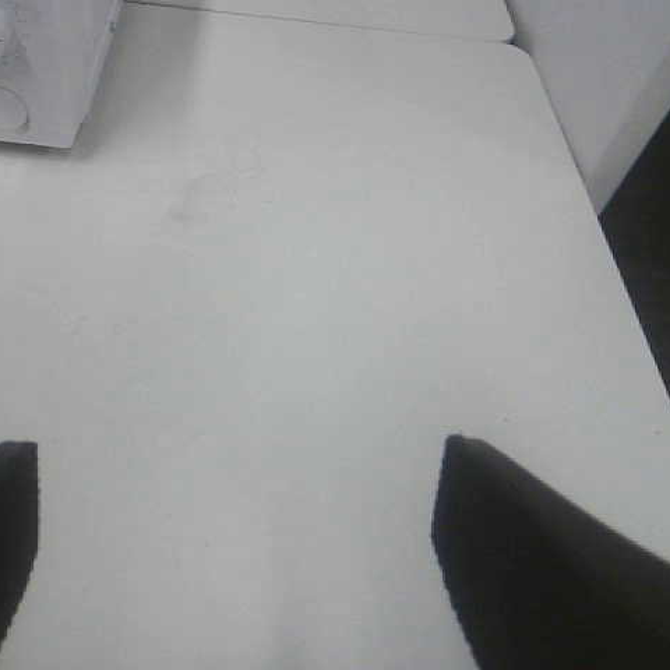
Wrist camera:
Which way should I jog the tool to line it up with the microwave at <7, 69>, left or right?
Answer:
left
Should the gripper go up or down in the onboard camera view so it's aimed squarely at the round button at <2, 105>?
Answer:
up
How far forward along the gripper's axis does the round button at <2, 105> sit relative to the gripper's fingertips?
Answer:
400 mm
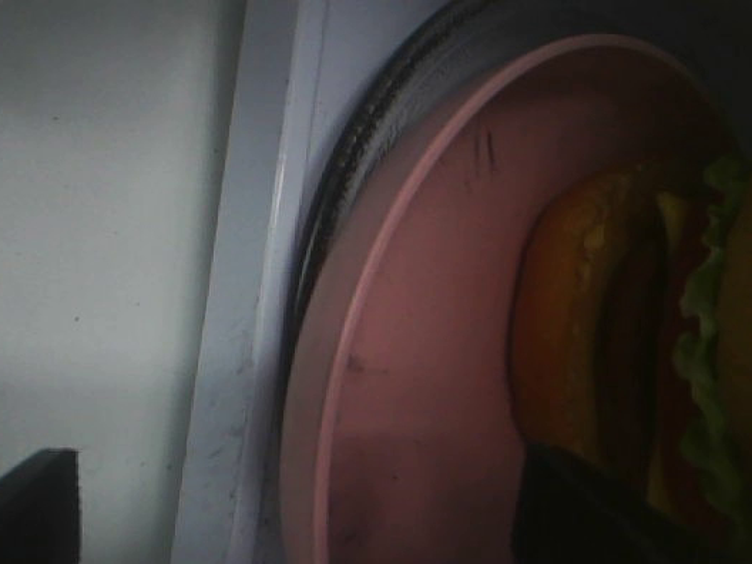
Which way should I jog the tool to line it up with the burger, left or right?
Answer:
right
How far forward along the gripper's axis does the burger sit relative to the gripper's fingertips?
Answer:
72 mm
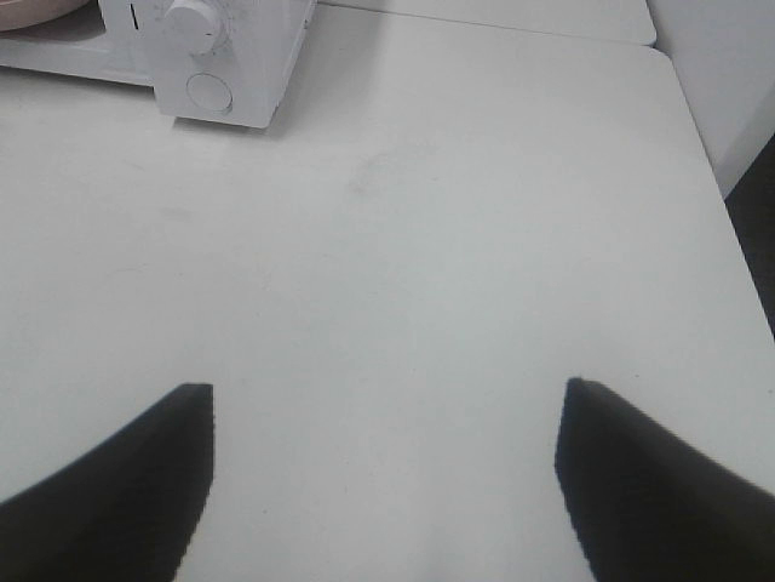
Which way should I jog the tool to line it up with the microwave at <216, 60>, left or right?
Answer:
left
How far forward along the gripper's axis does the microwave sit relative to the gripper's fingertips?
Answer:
392 mm
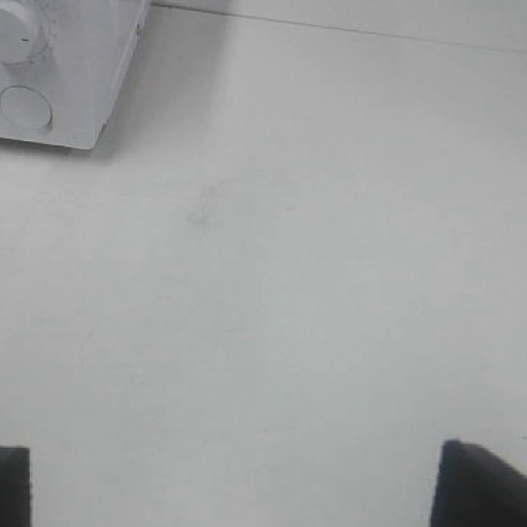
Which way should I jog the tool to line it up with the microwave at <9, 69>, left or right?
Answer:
left
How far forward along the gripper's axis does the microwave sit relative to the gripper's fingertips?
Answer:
394 mm
